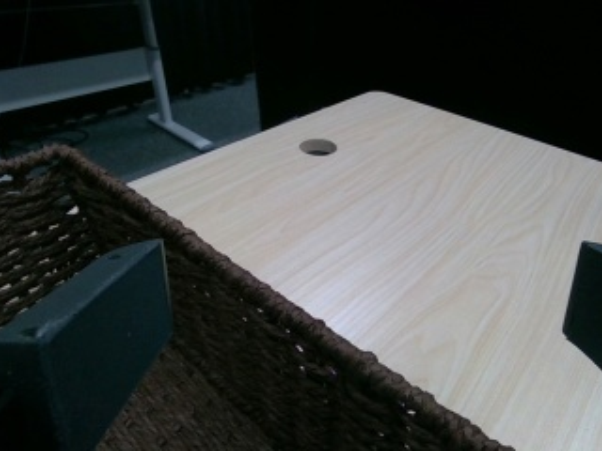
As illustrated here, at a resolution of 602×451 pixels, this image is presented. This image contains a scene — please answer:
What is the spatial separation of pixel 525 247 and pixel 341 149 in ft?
0.84

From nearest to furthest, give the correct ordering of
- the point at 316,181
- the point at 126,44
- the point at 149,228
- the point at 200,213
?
the point at 149,228
the point at 200,213
the point at 316,181
the point at 126,44

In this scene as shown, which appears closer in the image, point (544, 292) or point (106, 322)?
point (106, 322)

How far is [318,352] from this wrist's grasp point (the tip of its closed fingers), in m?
0.06

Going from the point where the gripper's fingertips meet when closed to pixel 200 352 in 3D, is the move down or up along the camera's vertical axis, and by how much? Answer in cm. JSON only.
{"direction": "down", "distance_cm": 7.3}

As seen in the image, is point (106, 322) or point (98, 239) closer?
point (106, 322)

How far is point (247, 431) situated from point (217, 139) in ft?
6.42

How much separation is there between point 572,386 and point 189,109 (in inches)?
94.66

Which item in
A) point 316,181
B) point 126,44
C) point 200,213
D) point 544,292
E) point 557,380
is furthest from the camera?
point 126,44

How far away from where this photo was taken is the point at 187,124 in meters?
2.21

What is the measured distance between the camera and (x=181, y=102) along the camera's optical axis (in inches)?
97.30

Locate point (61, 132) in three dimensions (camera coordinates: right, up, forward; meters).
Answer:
(-1.186, 0.463, 2.111)

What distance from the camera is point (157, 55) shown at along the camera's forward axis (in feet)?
6.46

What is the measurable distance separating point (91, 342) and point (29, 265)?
0.26 m

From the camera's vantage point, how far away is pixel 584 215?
0.42 meters

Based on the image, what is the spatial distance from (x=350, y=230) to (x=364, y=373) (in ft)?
0.86

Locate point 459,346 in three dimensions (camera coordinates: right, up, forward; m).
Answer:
(0.116, -0.088, 0.288)

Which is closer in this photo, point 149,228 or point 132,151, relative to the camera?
point 149,228

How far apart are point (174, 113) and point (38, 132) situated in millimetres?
652

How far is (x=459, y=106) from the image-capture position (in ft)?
3.11

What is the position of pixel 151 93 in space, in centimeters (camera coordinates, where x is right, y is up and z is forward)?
(-87.8, 78.4, 247.7)

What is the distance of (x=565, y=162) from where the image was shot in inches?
20.36

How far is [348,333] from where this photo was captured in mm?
298

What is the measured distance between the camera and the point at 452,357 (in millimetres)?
281

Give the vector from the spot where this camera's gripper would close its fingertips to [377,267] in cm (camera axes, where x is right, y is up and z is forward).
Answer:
(4.9, -3.0, 24.2)

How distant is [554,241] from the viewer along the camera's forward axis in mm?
385

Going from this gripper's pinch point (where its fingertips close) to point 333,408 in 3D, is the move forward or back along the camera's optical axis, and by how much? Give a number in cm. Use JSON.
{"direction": "forward", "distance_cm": 5.5}
